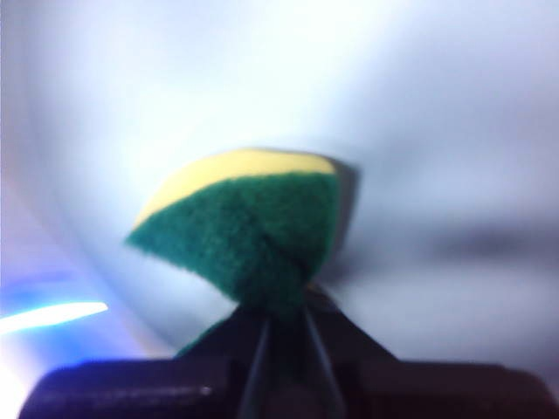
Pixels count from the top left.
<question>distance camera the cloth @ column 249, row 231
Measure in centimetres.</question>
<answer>11.7 centimetres.</answer>
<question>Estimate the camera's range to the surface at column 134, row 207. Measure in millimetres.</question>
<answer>Roughly 151 millimetres from the viewpoint.</answer>
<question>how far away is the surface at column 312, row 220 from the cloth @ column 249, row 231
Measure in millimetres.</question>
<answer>It comes to 22 millimetres.</answer>
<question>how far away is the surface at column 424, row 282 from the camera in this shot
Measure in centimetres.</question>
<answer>14.4 centimetres.</answer>
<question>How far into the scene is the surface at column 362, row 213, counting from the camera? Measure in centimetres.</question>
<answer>The depth is 14.1 centimetres.</answer>
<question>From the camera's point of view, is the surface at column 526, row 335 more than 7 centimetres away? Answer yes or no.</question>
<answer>Yes.</answer>
